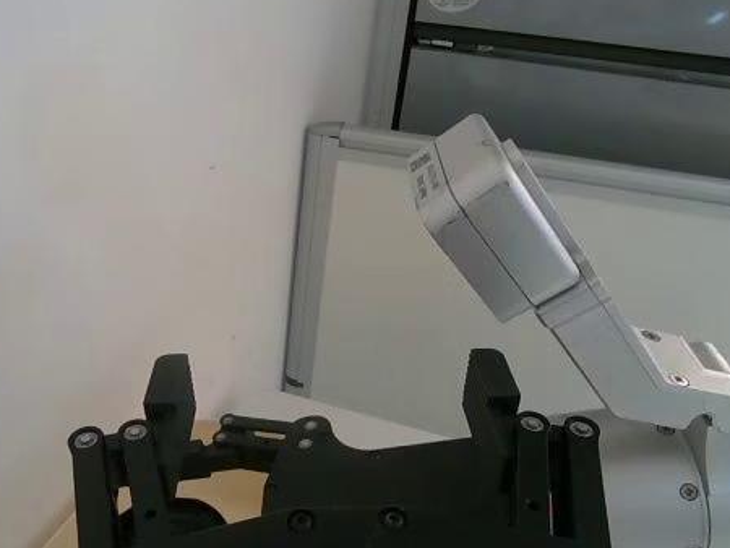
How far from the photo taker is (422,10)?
0.996m

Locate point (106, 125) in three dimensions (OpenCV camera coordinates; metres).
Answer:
(-0.122, -0.070, 0.296)

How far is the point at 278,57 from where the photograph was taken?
1.727 feet

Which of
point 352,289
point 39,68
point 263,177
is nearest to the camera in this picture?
point 39,68

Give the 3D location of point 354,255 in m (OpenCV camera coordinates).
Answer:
(-0.013, -0.021, 0.751)

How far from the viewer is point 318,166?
2.271 ft

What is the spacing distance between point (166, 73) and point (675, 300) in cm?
61.3

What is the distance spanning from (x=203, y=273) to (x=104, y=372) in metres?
0.134

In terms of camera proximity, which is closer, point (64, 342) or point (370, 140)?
point (64, 342)

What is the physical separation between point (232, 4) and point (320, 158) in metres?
0.290

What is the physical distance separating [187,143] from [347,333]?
433mm

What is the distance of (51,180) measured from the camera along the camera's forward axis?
10.34 inches

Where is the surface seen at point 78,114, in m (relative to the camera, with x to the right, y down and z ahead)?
(-0.124, -0.070, 0.272)

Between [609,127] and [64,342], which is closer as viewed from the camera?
[64,342]

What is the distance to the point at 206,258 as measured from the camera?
471 millimetres

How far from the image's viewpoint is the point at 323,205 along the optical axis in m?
0.718

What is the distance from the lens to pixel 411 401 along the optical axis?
0.803 metres

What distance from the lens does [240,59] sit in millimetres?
446

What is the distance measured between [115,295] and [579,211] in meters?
0.526

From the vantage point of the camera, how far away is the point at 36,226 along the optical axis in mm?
260

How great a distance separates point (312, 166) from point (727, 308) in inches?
19.02

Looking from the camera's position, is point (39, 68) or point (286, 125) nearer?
point (39, 68)

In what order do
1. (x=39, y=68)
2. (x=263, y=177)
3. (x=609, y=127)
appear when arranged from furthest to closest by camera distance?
(x=609, y=127) > (x=263, y=177) > (x=39, y=68)
